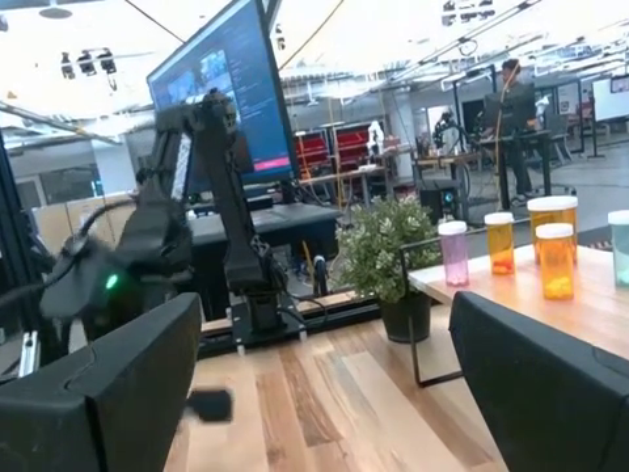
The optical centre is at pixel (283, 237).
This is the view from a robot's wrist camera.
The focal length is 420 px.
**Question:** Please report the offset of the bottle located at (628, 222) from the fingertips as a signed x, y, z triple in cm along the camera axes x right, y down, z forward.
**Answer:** (26.8, -3.1, 23.5)

